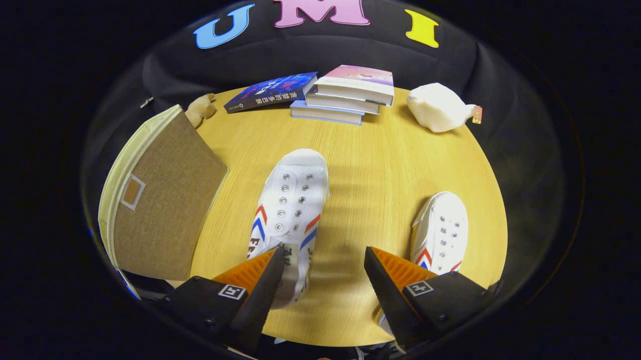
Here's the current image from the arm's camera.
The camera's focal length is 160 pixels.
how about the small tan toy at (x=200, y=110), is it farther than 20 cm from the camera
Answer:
Yes.
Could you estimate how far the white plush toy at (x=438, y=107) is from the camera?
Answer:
24.9 cm.
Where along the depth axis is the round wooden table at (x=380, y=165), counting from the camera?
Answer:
26.6 cm.
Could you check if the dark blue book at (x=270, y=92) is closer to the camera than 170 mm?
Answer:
No.
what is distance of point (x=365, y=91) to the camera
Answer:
25.7 cm.
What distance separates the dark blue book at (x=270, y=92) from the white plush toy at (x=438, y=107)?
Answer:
39.2 cm.
